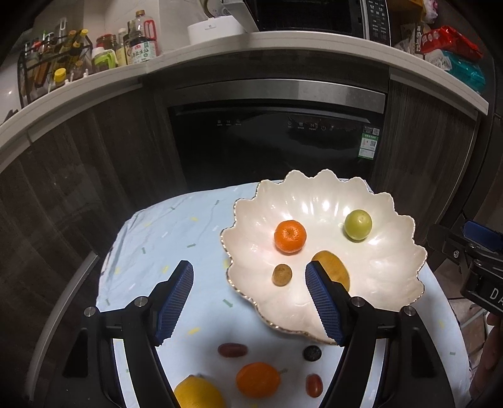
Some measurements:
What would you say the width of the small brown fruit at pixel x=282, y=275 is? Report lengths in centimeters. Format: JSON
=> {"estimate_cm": 2.5}
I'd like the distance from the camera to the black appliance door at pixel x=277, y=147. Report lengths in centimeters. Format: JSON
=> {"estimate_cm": 48.3}
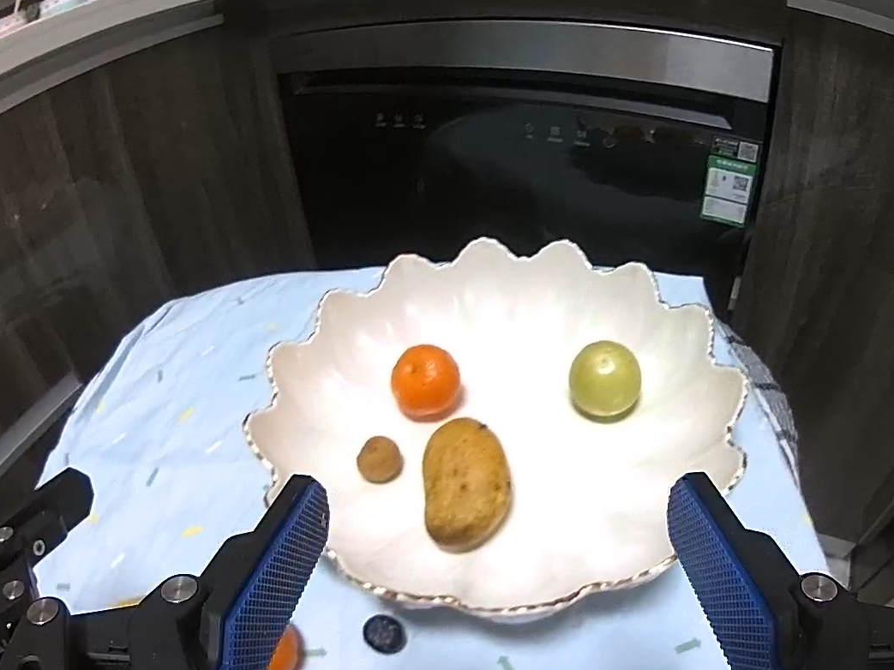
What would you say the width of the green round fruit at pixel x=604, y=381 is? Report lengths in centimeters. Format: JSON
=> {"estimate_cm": 4.6}
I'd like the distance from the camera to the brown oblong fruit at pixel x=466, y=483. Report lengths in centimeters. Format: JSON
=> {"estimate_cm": 26.9}
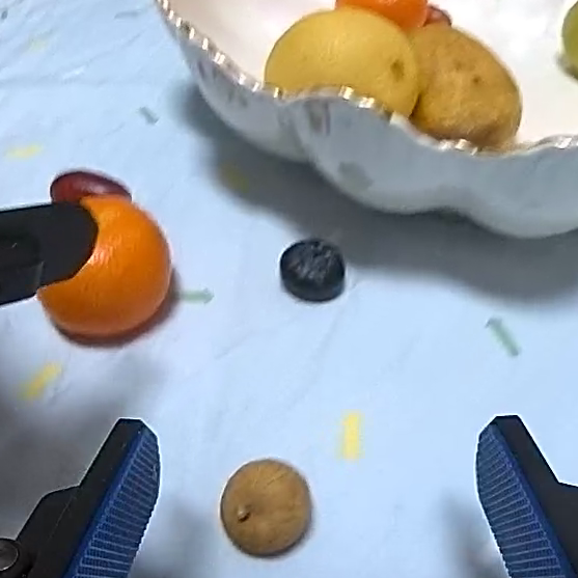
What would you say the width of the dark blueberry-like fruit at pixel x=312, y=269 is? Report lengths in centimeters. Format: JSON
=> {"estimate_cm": 2.1}
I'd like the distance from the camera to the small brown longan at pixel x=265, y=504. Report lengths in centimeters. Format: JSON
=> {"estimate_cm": 13.9}
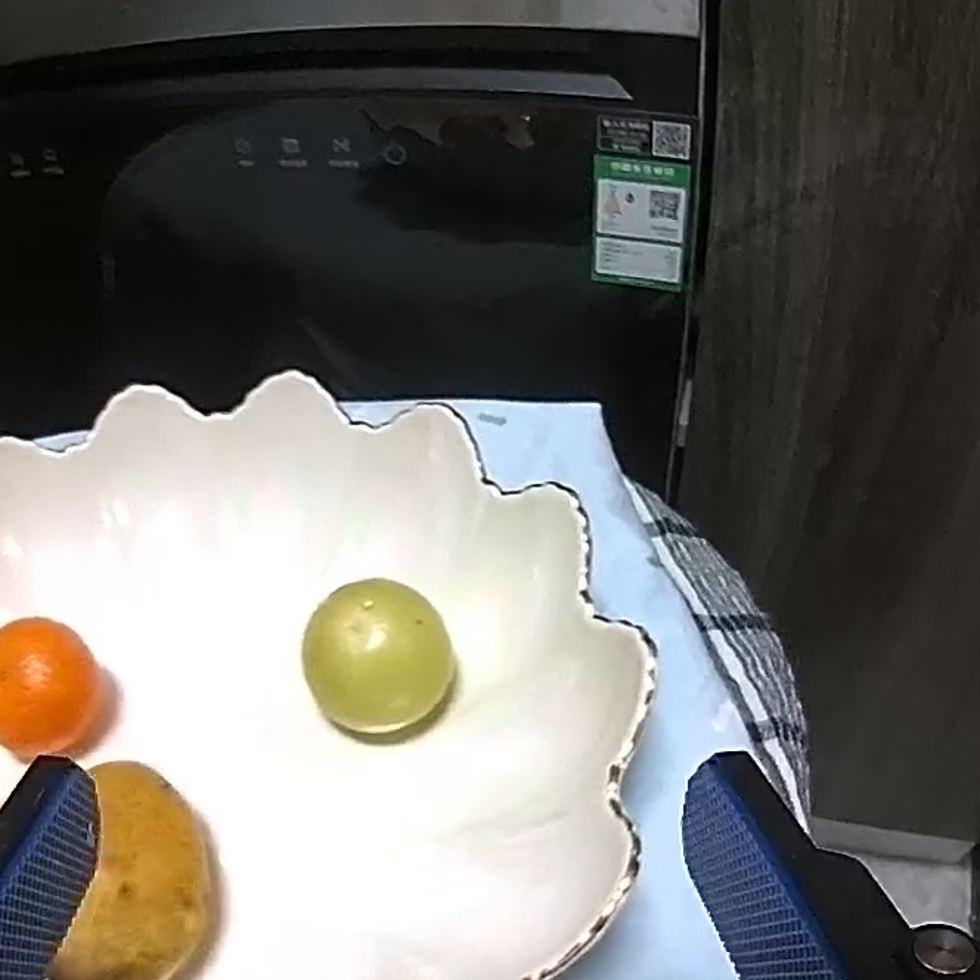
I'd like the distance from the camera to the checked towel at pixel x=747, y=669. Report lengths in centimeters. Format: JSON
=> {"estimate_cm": 30.2}
